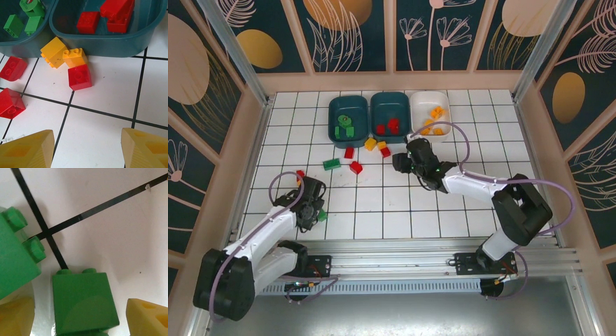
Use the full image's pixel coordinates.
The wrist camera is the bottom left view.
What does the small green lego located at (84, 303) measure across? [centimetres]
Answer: About 3.1 centimetres, judging by the image.
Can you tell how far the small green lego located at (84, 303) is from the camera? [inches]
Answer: 3.1 inches.
